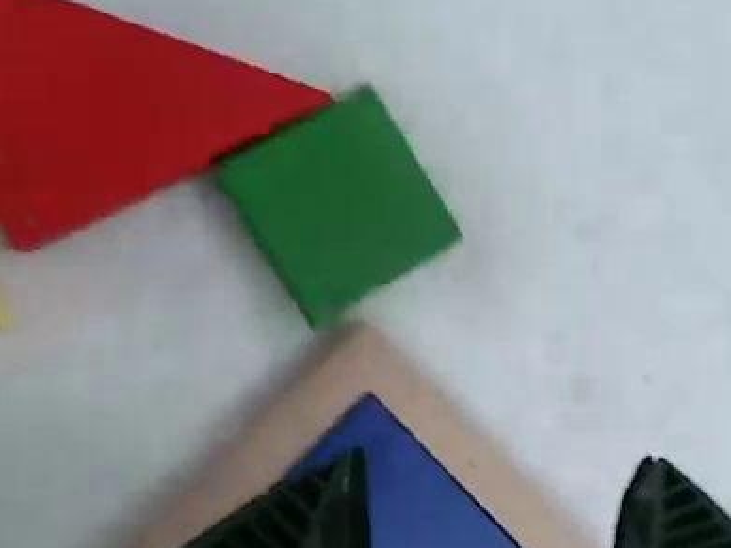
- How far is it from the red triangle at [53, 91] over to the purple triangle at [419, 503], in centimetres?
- 10.7 centimetres or so.
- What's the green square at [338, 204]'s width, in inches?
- I'd put it at 1.4 inches.
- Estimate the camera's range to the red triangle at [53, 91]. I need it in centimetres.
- It's about 16.3 centimetres away.
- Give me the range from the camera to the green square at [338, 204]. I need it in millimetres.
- Depth: 166 millimetres.
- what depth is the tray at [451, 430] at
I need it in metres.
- It's 0.171 metres away.
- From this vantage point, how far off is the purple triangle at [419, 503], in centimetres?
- Close to 17.0 centimetres.
